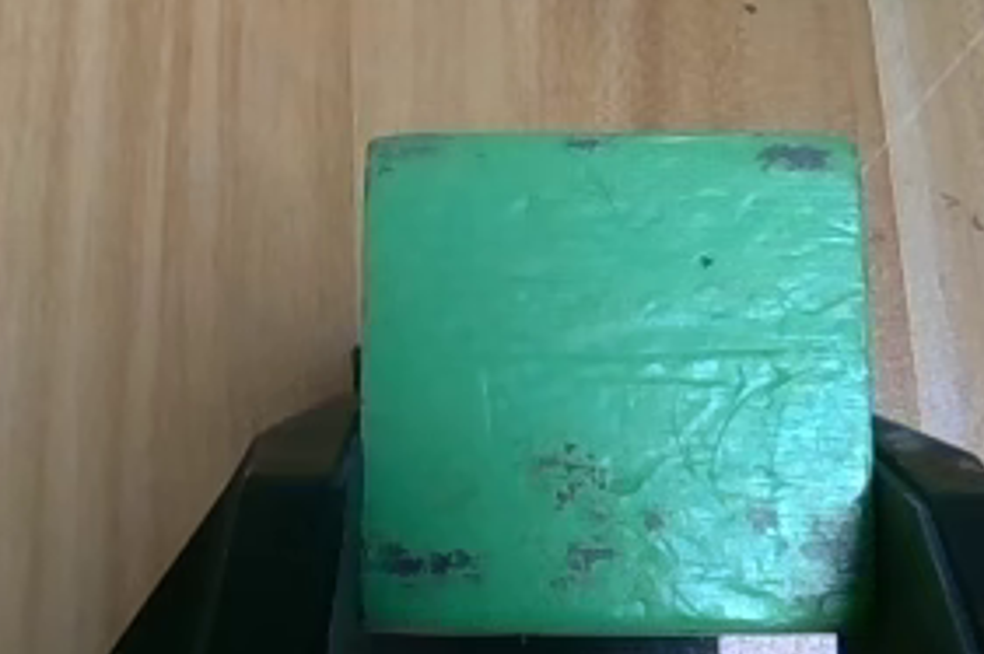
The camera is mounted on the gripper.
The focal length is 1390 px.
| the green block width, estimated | 4 cm. |
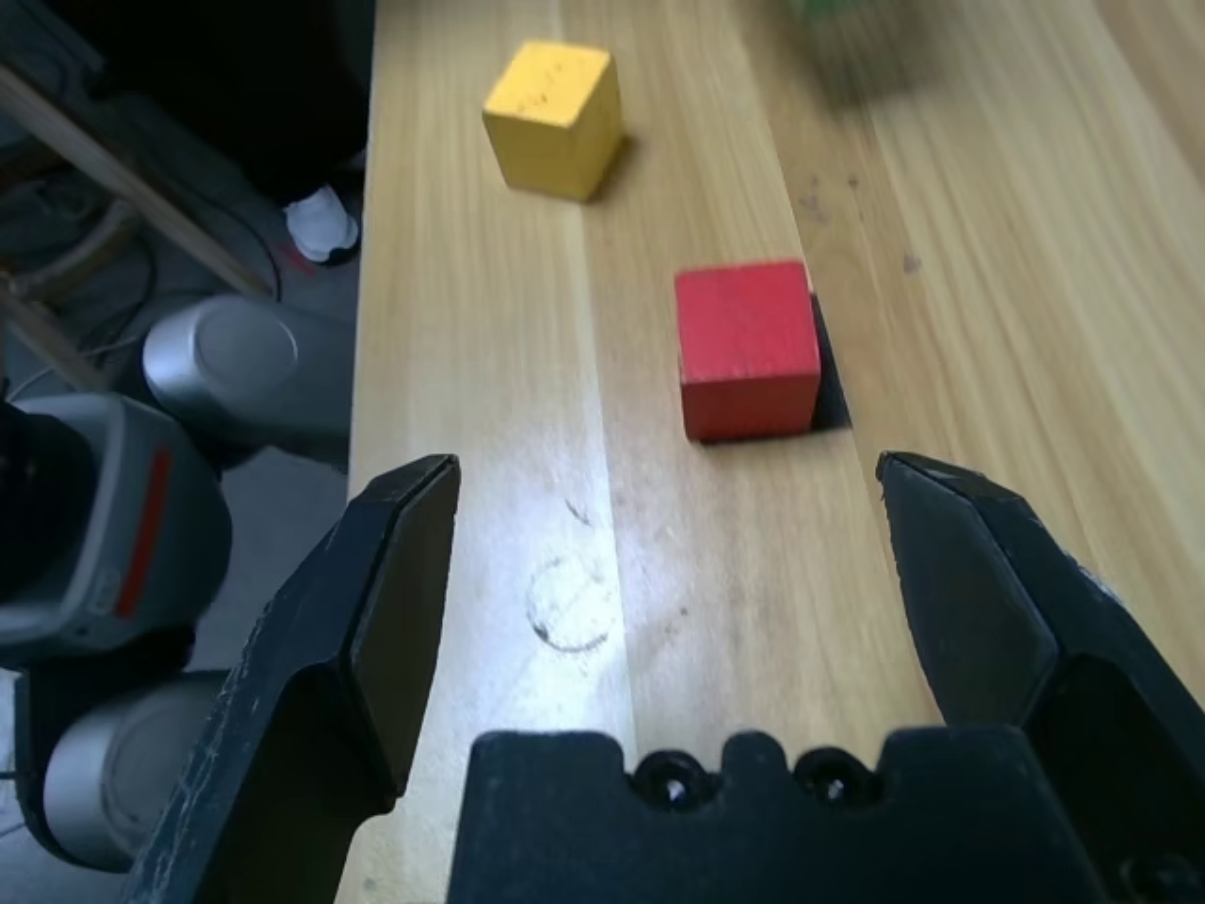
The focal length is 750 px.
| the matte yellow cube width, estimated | 6 cm. |
